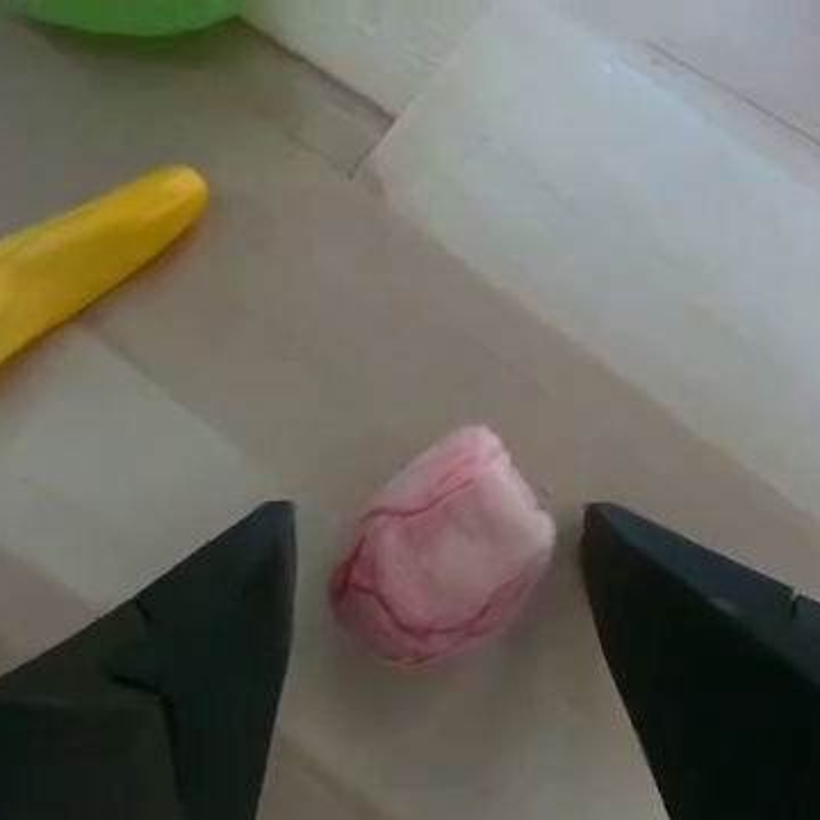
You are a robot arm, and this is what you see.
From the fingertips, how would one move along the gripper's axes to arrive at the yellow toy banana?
2.5 inches to the left / 1.4 inches up / 0.3 inches forward.

